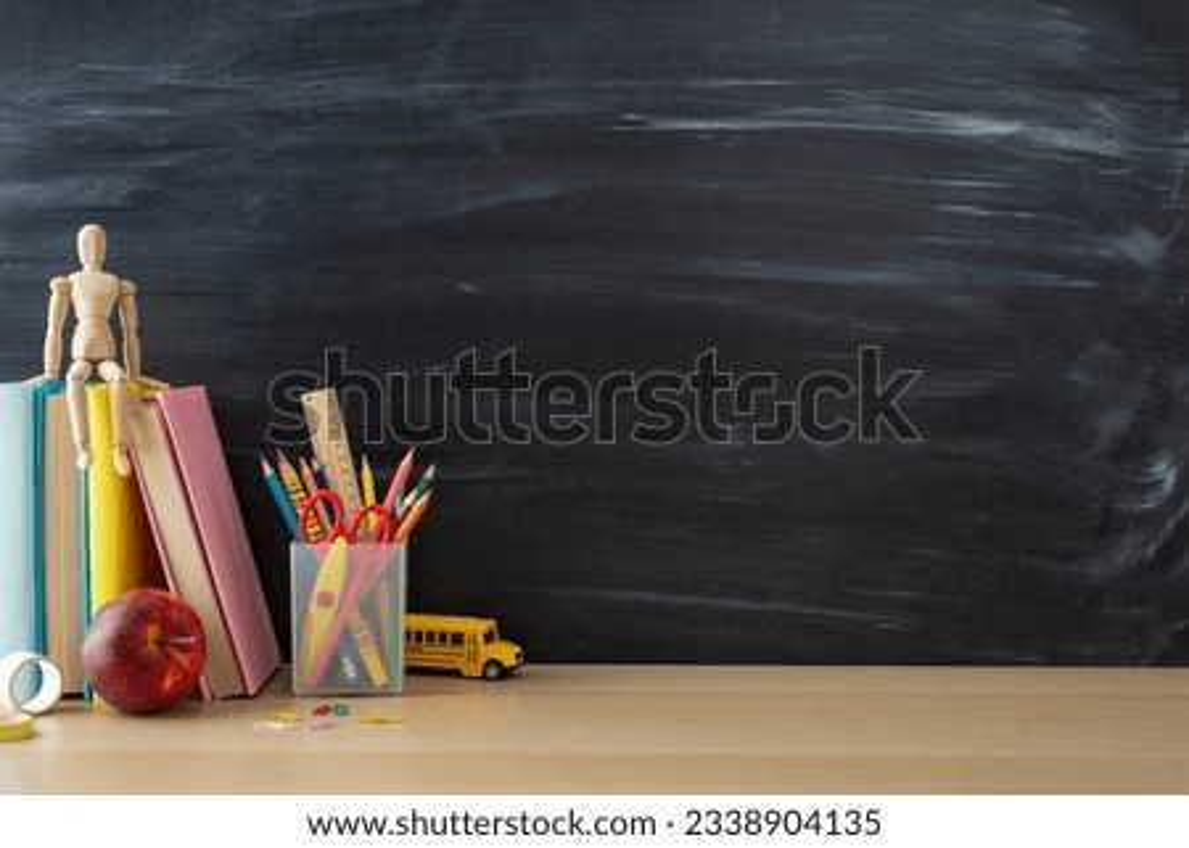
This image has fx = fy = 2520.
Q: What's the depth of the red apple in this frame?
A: 158 cm
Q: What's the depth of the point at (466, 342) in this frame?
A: 177 cm
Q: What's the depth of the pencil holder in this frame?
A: 166 cm
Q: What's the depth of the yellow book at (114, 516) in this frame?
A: 164 cm
